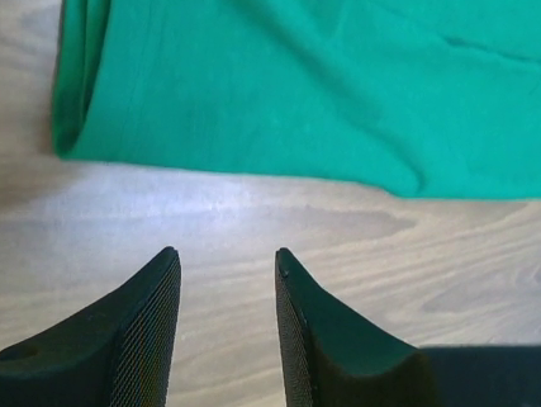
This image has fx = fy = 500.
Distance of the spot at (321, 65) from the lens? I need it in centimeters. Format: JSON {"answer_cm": 20.9}
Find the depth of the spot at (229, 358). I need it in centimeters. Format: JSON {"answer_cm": 24.9}
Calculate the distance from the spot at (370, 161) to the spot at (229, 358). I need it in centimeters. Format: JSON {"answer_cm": 11.9}
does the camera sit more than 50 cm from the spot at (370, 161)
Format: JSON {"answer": false}
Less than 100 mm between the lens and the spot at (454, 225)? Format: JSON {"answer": false}
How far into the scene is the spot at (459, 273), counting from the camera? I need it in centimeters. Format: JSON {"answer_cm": 36.3}
